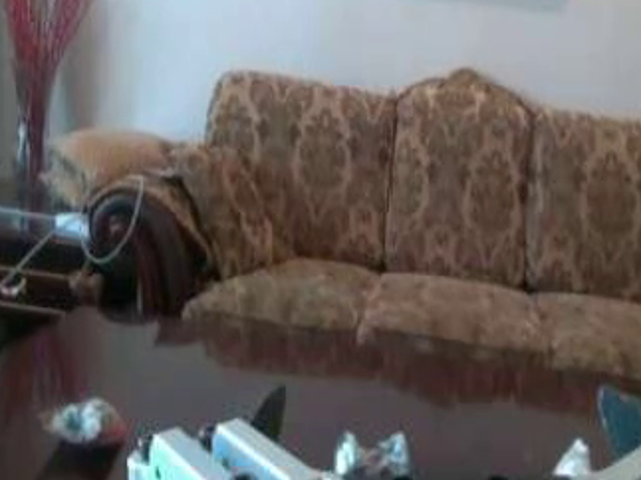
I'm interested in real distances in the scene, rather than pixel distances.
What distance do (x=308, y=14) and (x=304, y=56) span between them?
0.445ft

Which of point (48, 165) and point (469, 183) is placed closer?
point (469, 183)

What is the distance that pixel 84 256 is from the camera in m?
2.170

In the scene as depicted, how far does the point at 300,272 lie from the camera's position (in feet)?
7.403

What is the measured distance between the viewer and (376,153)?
2.497 metres

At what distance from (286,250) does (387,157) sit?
0.473 metres

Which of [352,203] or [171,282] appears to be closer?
[171,282]

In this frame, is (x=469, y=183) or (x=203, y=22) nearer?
(x=469, y=183)

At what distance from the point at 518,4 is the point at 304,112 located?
96.9 centimetres

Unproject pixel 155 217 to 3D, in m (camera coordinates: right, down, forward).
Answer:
(-0.491, -0.058, 2.047)

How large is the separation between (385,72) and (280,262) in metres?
0.827

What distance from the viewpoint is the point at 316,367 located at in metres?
1.410

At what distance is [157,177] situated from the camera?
7.168ft

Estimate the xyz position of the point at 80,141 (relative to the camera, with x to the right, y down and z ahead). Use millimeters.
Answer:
(-899, -288, 2575)

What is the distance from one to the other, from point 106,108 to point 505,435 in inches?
93.09

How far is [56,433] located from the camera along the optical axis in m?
1.099

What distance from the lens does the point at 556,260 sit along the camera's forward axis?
232.2cm

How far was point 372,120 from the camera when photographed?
250.6cm

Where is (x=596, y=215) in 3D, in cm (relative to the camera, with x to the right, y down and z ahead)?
(103.2, -7.0, 229.0)

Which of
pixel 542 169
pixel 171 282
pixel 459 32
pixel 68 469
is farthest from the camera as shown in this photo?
pixel 459 32

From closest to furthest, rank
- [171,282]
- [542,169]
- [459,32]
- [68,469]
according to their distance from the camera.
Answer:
1. [68,469]
2. [171,282]
3. [542,169]
4. [459,32]

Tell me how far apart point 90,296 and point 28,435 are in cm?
106.3

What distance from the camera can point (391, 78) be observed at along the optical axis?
2743 millimetres
